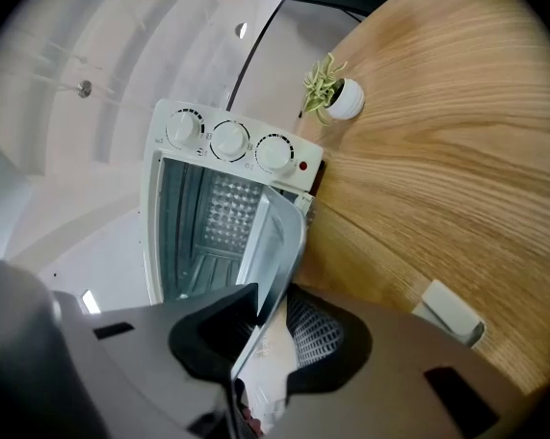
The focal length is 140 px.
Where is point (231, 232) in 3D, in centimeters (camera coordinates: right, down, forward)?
(-14.9, 4.5, 48.5)

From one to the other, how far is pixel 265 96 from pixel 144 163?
463 mm

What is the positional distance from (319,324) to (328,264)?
11.1 cm

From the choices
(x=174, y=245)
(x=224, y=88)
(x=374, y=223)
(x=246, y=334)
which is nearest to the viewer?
(x=246, y=334)

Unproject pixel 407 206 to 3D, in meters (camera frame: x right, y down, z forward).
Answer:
(0.107, -0.010, 0.093)

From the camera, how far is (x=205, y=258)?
1.500 ft

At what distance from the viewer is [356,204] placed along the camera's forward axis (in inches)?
5.86

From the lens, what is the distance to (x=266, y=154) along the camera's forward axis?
0.576 ft

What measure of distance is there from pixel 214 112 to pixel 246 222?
1.189ft

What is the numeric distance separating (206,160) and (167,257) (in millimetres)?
221

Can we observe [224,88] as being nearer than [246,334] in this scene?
No

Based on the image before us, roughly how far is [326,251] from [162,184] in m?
0.25

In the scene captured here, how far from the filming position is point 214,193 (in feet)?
1.39

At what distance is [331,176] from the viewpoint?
0.20m

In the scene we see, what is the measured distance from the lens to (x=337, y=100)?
145 millimetres

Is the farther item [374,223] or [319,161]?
[319,161]

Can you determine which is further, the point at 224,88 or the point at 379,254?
the point at 224,88

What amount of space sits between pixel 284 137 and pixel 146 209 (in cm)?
22.4

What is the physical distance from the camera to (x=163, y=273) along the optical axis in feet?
0.79

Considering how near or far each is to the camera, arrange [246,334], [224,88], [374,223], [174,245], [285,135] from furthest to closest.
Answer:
1. [224,88]
2. [174,245]
3. [285,135]
4. [374,223]
5. [246,334]

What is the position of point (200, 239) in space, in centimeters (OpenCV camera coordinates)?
(-25.8, 7.0, 47.0)

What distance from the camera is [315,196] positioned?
23.7 centimetres

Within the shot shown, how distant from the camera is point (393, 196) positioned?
0.11 meters
